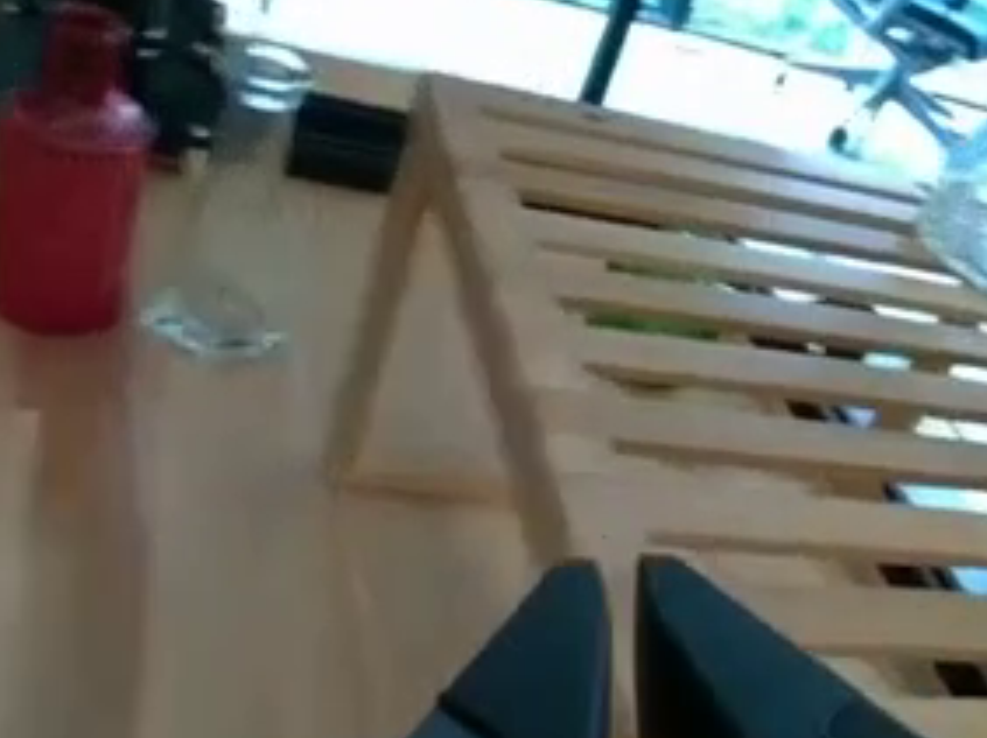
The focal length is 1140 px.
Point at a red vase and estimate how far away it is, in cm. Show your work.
Location: (75, 134)
Edge pixels: (52, 334), (88, 4)
Apparent size = sqrt((88 - 52)^2 + (334 - 4)^2) = 332 px
Actual size: about 13.2 cm
Distance = focal length * actual size / apparent size = 1140 * 13.2 / 332 = 45.3 cm
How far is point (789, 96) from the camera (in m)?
3.565
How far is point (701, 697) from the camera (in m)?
0.075
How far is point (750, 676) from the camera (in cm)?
7.8
